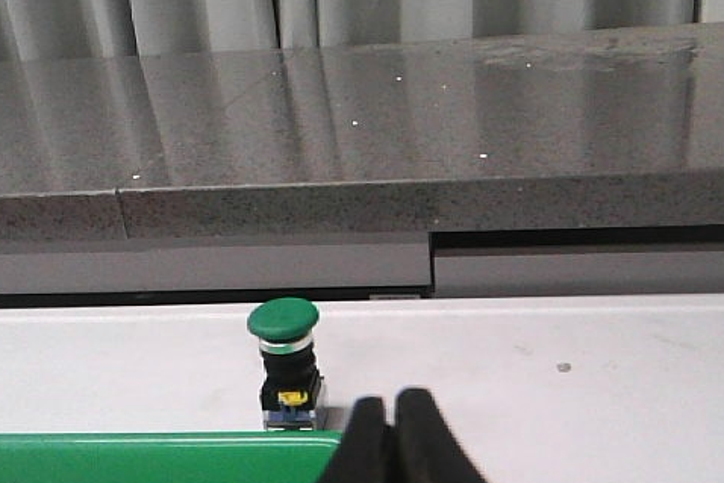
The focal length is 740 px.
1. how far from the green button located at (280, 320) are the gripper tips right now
28.4 cm
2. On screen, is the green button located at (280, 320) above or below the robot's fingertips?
above
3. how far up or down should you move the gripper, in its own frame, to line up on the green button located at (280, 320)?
10.4 cm down
